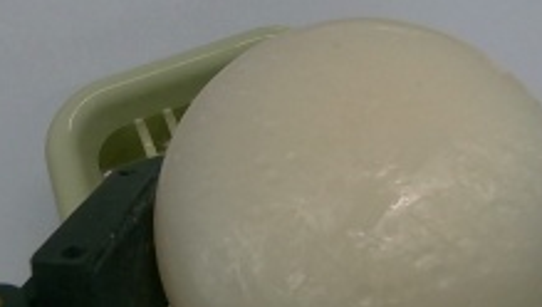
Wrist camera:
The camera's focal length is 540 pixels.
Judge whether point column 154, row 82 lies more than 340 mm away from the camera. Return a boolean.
false
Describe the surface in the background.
A plain, light grey surface
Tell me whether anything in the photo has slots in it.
Yes
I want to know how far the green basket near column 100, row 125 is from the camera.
About 154 mm.
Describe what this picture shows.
A large, smooth, cream-coloured rounded object fills much of the view, with a dark gripper part at the lower left and a pale green slotted container partly hidden behind them on a plain grey surface.
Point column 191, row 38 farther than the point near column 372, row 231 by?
About 132 mm.
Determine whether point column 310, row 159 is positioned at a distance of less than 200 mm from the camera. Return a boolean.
true
